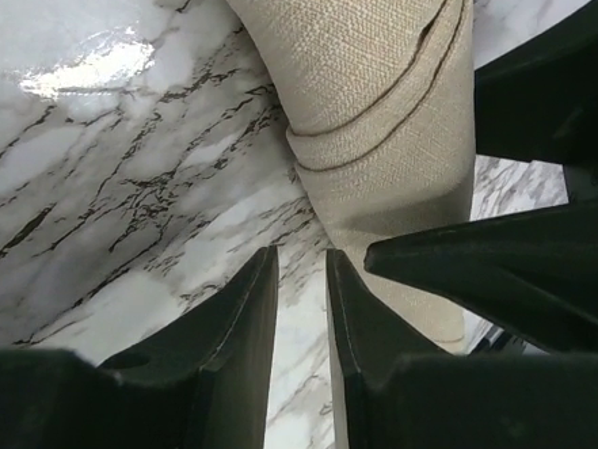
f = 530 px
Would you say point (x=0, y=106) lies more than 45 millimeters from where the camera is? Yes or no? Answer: Yes.
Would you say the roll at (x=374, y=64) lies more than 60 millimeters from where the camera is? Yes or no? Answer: Yes.
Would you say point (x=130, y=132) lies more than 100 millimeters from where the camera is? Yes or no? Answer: Yes.
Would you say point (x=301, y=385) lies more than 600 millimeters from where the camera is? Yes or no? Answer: No.
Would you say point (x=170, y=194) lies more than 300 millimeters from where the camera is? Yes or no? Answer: No.
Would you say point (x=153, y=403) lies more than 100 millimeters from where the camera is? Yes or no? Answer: No.
